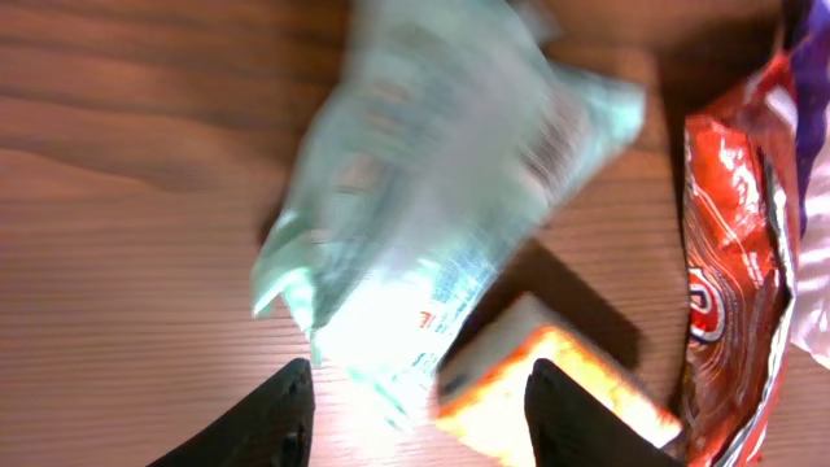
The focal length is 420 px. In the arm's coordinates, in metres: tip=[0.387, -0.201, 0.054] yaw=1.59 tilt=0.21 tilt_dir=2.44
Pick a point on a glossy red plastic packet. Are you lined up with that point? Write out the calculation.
Glossy red plastic packet: pixel (742, 195)
Spot straight below the gripper: (406, 347)
Error right in the image ≈ 0.103 m
Error up in the image ≈ 0.036 m
Image right, in the arm's axes = (cos(yaw), sin(yaw)) = (cos(1.59), sin(1.59)) = (-0.019, 1.000)
Image up, in the arm's axes = (-sin(yaw), cos(yaw)) = (-1.000, -0.019)
Move = error right × image right + error up × image up = 0.103 × (-0.019, 1.000) + 0.036 × (-1.000, -0.019) = (-0.038, 0.102) m
Target = tip + move = (0.387, -0.201) + (-0.038, 0.102) = (0.349, -0.099) m
Length of the move = √((-0.038)² + 0.102²) = 0.109 m
Lined up (within 0.02 m)? 0.109 ≥ 0.02, so no
